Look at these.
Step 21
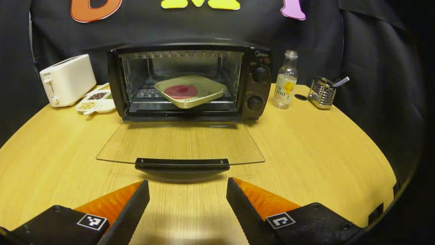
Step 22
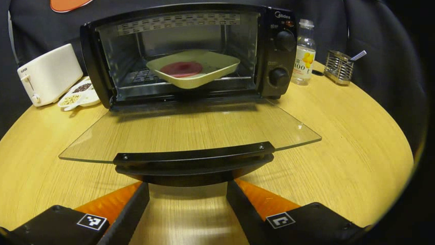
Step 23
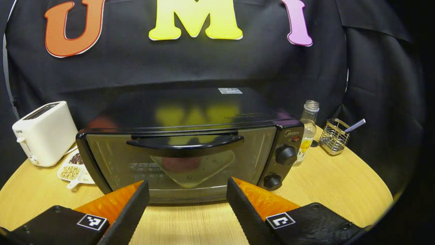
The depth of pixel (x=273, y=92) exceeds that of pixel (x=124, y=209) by 53.8 cm.
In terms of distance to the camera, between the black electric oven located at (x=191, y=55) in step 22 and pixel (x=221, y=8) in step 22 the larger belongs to the black electric oven located at (x=191, y=55) in step 22.
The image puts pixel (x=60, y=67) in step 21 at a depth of 27.2 cm.
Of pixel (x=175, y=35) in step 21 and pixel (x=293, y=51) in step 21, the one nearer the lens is pixel (x=293, y=51) in step 21.
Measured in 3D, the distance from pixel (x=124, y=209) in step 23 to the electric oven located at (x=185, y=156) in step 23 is 9.3 cm.
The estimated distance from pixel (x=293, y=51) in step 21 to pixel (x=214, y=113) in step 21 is 28.8 cm.
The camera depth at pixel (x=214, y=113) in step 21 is 34.2 cm.
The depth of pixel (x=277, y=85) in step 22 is 25.0 cm.
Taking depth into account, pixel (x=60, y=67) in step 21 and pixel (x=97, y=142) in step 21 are 29.6 cm apart.
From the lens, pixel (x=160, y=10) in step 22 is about 14.9 cm away.
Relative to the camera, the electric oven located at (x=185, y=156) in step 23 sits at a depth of 16.7 cm.
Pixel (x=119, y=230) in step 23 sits 6.2 cm from the camera.
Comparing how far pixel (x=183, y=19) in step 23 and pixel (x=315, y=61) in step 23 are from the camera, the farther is pixel (x=315, y=61) in step 23.
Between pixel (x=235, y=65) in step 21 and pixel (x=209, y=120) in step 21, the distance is 14.6 cm.
